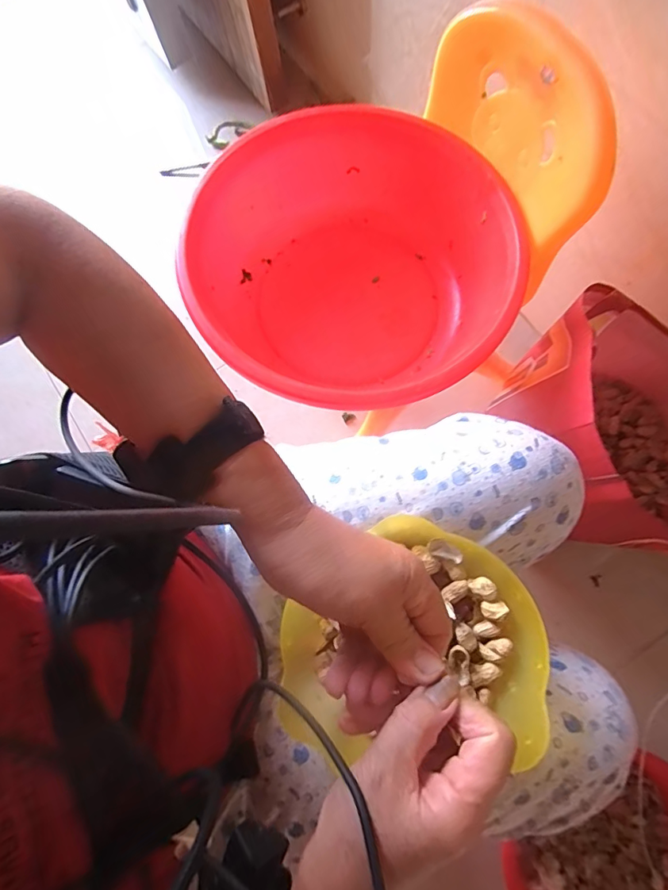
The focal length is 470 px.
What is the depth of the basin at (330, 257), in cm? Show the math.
Edge pixels: (176, 257), (529, 257)
Actual size ≈ 40.8 cm
Size in pixels = 529 - 176 = 353 px
Distance = focal length * actual size / size in pixels = 470 * 40.8 / 353 = 54.3 cm
